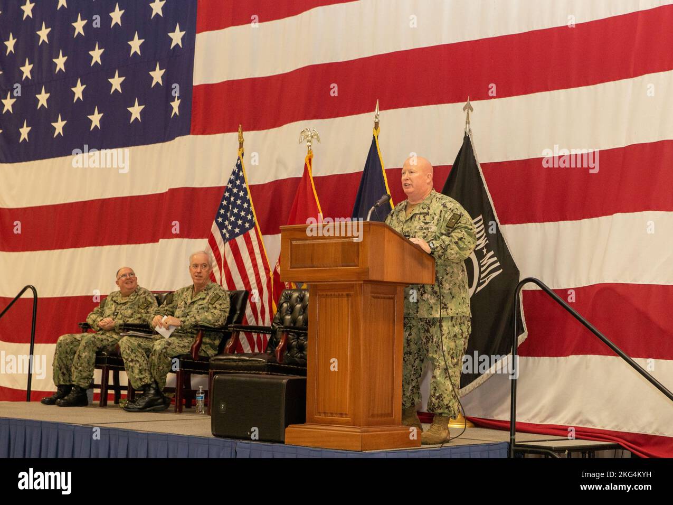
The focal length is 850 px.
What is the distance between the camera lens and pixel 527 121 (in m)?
5.64

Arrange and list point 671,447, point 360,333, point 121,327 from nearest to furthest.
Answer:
1. point 360,333
2. point 671,447
3. point 121,327

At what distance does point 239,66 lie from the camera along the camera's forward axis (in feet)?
24.2

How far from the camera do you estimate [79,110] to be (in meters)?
8.61

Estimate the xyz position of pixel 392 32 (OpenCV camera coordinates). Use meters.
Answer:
(0.43, -1.66, 6.40)

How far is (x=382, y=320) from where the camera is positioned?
3979 millimetres

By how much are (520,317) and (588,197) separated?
0.86 meters

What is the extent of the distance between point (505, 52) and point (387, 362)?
276 cm

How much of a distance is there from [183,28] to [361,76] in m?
2.15

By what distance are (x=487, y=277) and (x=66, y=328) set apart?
469 cm

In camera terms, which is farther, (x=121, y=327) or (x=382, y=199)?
(x=121, y=327)

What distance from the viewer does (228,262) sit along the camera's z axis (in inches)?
270

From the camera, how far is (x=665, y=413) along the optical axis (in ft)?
15.9

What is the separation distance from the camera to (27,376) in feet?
27.5

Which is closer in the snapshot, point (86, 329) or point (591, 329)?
point (591, 329)

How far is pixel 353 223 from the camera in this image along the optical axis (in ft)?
12.6

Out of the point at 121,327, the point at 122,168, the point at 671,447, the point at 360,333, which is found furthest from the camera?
the point at 122,168

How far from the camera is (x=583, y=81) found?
17.7 ft

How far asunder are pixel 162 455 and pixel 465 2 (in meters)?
3.74

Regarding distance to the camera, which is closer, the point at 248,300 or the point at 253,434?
the point at 253,434

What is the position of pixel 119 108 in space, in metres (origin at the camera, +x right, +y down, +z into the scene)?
(-2.12, -1.41, 8.30)

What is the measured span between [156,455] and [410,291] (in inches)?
61.7

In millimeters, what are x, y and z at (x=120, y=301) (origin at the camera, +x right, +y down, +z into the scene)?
(-1734, 391, 6801)
